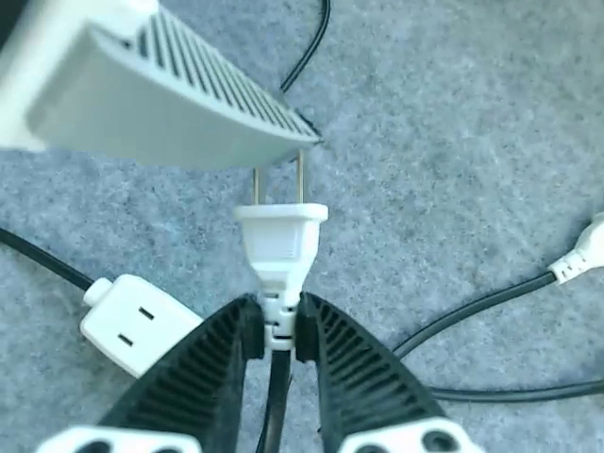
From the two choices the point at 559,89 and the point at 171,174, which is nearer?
the point at 171,174

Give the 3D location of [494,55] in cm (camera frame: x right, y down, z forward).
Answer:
(9.3, -8.8, 21.9)

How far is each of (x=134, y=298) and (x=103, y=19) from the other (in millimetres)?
120

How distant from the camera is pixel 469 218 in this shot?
0.652 feet

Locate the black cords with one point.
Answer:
(491, 395)

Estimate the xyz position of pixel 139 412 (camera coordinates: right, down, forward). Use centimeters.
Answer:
(-3.2, 3.5, 8.0)

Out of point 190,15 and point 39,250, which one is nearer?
point 39,250

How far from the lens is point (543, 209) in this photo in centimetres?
20.2

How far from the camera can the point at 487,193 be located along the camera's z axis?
0.202 m

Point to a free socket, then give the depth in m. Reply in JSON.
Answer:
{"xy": [142, 322], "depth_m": 0.161}

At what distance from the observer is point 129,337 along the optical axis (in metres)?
0.159

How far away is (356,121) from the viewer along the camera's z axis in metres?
0.205

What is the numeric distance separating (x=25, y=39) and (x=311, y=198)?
13.9cm

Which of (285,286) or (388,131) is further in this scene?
(388,131)

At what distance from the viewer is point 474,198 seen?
0.660 ft

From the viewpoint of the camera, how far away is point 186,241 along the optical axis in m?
0.188

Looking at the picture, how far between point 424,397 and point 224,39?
190 millimetres

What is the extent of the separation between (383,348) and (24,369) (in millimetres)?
153

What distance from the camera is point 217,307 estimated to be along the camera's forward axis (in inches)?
7.17

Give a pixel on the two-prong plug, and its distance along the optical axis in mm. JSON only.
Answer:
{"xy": [280, 237], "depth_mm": 113}
